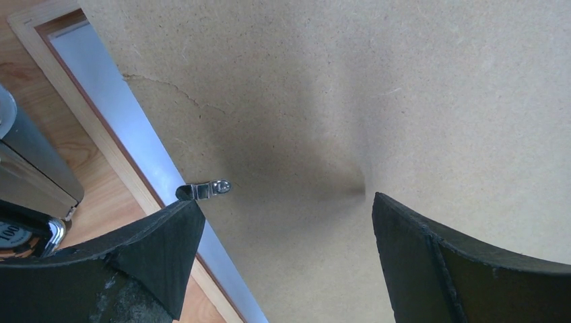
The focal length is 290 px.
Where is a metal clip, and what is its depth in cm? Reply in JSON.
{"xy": [191, 192], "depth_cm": 13.3}
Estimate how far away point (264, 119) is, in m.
0.132
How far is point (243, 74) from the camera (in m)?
0.122
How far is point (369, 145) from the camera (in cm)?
15.0
